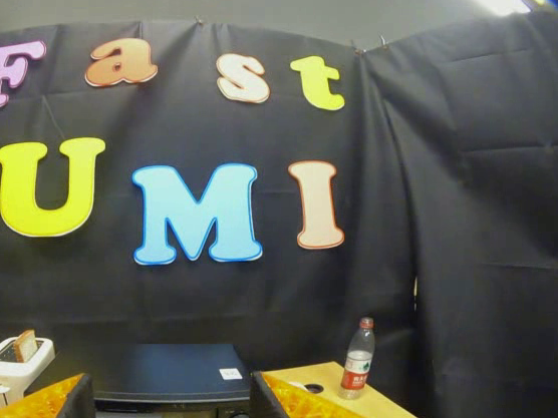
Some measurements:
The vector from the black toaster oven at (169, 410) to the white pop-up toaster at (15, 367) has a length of 31.0 cm.
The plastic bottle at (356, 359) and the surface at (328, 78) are 102.5 cm apart.
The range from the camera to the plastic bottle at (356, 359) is 61.9 cm.
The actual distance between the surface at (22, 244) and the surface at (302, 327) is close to 82.4 cm.
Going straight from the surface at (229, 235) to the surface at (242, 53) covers 71.1 cm.
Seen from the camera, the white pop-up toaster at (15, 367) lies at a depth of 34.1 cm.
